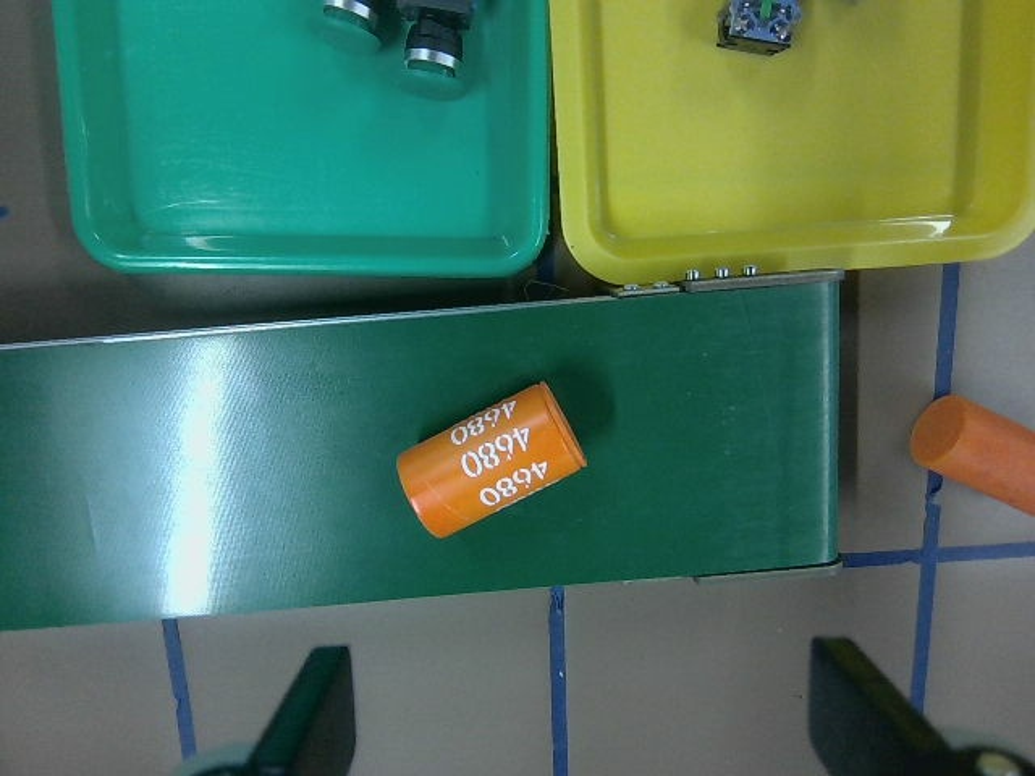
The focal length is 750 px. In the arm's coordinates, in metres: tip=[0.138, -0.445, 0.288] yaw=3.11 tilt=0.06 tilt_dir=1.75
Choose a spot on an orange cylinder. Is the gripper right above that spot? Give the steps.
Orange cylinder: pixel (511, 448)
Spot straight below the gripper: (543, 454)
Offset right in the image: about -0.014 m
Offset up in the image: about 0.003 m
Image right, in the arm's axes = (cos(yaw), sin(yaw)) = (cos(3.11), sin(3.11)) = (-1.000, 0.032)
Image up, in the arm's axes = (-sin(yaw), cos(yaw)) = (-0.032, -1.000)
Move = offset right * image right + offset up * image up = -0.014 * (-1.000, 0.032) + 0.003 * (-0.032, -1.000) = (0.014, -0.003) m
New position = tip + move = (0.138, -0.445) + (0.014, -0.003) = (0.152, -0.448) m
Distance to move = sqrt(0.014^2 + (-0.003)^2) = 0.014 m
Lined up (within 0.02 m)? 0.014 < 0.02, so yes
